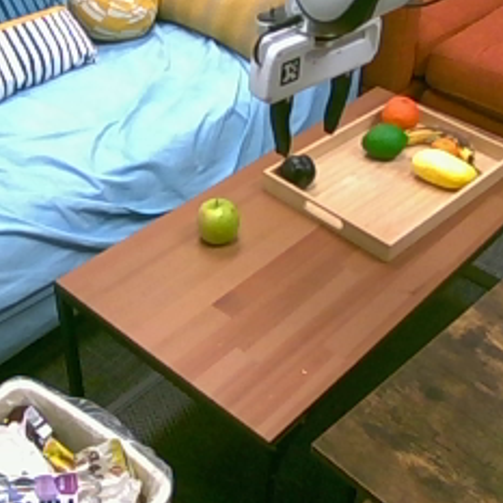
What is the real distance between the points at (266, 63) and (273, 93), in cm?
4.1
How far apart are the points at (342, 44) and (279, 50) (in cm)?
11.6
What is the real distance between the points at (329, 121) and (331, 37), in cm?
15.9
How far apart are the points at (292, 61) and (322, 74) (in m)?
0.063
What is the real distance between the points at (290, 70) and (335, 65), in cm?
8.4
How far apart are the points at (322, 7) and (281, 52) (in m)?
0.141
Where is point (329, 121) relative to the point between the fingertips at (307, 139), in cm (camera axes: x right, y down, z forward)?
3.1, -2.4, 1.3
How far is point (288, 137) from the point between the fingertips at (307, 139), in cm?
5.8
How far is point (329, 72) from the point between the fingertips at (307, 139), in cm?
10.8
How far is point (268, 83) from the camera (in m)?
1.017
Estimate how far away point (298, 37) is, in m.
1.018
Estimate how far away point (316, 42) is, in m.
1.036
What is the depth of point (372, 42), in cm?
111.5
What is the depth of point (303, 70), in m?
1.049
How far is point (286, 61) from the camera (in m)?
1.024
